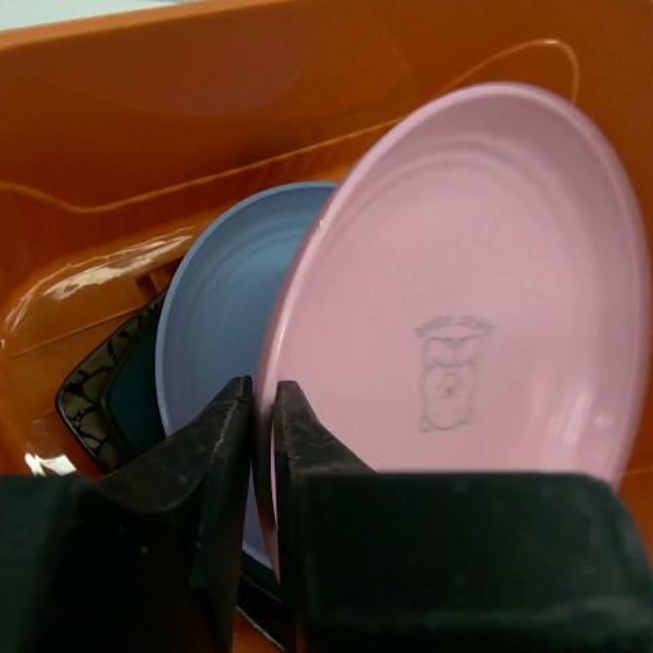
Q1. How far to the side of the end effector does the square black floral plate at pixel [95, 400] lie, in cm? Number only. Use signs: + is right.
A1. -7.4

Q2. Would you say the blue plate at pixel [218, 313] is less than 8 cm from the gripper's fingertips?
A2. No

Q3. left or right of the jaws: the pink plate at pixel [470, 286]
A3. right

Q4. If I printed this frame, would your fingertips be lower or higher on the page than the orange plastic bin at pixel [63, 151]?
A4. Lower

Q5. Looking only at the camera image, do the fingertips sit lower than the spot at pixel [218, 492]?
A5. No

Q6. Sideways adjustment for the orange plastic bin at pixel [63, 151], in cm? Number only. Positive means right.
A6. -7.4

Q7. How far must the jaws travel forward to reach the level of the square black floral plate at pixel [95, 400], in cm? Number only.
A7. 3.8

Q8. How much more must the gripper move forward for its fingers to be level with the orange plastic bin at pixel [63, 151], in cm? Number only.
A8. 8.8

